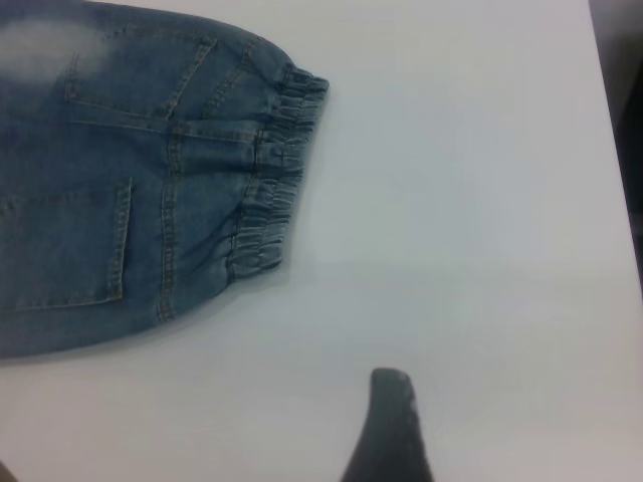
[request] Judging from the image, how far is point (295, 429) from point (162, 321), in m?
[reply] 0.127
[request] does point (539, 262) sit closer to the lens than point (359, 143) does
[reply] yes
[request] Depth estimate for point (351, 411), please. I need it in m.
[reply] 0.399
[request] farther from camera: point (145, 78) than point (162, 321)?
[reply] yes
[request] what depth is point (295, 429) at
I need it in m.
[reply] 0.396
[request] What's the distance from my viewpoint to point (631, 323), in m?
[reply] 0.417
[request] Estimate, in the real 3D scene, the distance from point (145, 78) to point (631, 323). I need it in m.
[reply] 0.456
